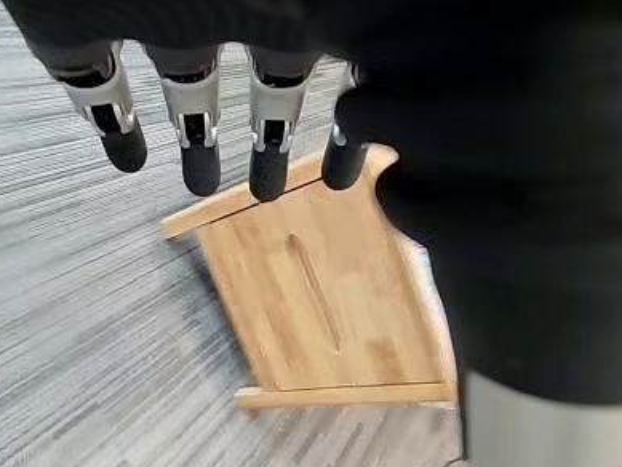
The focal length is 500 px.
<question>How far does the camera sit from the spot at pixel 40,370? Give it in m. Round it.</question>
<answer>About 0.58 metres.</answer>
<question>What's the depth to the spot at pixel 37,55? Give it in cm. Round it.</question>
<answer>Approximately 9 centimetres.</answer>
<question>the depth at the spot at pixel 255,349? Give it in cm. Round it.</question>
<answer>That's 80 centimetres.</answer>
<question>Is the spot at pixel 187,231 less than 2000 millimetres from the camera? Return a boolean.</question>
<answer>True</answer>
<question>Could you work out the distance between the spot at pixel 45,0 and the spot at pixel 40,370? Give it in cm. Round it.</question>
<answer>Just about 62 centimetres.</answer>
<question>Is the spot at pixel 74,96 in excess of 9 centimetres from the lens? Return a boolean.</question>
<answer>True</answer>
